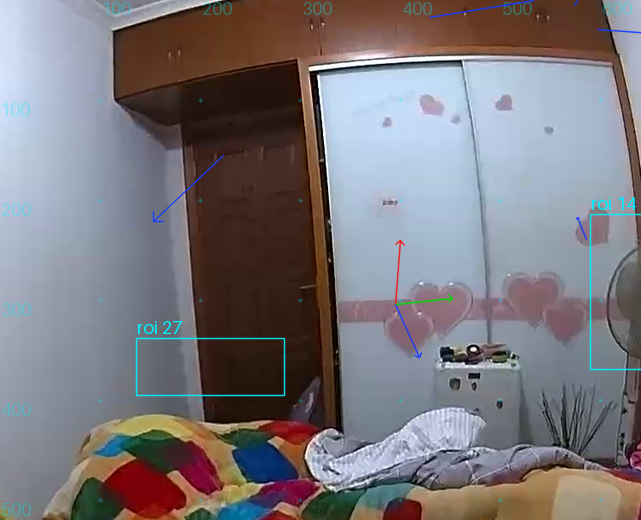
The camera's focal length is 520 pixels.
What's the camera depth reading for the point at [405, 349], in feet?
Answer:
7.8ft
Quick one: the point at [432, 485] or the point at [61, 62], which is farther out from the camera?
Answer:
the point at [61, 62]
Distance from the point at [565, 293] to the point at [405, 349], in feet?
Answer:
2.6ft
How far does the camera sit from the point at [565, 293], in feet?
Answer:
7.4ft
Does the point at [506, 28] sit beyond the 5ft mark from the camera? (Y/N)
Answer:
Y
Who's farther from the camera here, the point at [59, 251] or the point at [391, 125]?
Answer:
the point at [391, 125]
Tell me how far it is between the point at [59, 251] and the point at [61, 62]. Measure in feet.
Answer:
3.1ft
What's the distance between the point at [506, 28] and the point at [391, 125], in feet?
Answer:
2.6ft
